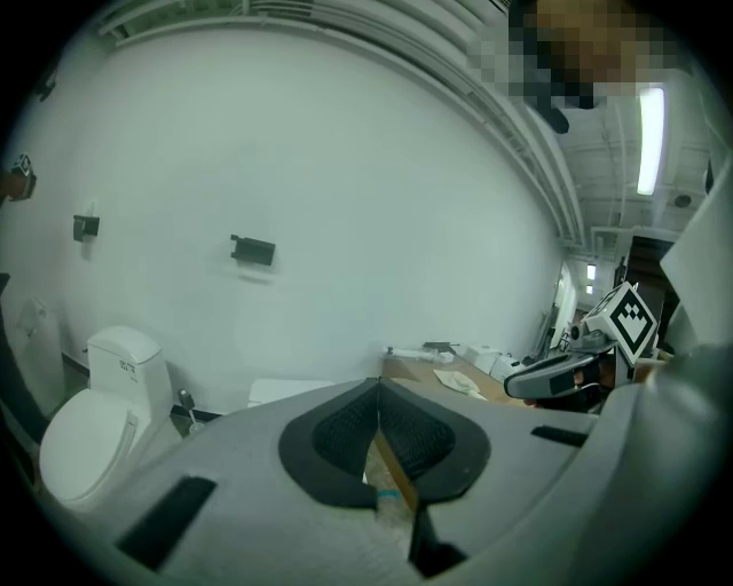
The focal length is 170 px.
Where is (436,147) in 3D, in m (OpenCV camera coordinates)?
(0.418, -0.958, 0.882)

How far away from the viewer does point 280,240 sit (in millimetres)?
697

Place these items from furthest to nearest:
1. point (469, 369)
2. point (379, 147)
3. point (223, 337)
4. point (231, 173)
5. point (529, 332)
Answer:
point (529, 332)
point (469, 369)
point (379, 147)
point (223, 337)
point (231, 173)

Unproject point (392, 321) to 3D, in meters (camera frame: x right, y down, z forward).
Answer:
(0.118, 0.161, 1.022)

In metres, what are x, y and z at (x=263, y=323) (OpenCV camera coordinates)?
(-0.518, 0.139, 0.741)

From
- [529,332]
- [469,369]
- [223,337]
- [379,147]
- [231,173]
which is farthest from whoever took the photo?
[529,332]

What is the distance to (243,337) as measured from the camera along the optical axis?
71.0cm

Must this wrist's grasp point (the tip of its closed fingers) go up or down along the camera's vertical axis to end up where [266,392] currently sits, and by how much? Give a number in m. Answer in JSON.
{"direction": "down", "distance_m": 0.370}

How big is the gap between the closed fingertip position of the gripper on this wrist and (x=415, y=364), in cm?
93.0

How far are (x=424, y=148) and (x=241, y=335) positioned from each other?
1463 mm

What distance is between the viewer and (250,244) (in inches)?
22.97

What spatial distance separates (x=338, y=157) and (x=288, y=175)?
0.26 metres

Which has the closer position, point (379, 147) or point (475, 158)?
point (379, 147)

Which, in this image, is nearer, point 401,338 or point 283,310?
point 283,310

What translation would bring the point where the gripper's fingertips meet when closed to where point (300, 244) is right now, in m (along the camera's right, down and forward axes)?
(-0.334, -0.281, 0.626)

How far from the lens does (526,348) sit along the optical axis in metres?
2.21

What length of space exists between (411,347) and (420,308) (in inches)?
10.97

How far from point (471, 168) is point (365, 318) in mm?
1333

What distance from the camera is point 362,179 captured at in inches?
30.33

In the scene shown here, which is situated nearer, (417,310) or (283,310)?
(283,310)

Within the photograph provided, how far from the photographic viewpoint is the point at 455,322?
1.26 meters

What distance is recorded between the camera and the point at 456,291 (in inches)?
46.77

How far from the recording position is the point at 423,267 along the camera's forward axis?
1025 mm

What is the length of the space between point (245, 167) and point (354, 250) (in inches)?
25.33

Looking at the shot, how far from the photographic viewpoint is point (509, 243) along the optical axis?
4.521ft

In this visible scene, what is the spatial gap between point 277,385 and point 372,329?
572 millimetres

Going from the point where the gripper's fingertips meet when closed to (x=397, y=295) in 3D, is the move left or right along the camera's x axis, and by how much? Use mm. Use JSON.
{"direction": "right", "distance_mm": 141}
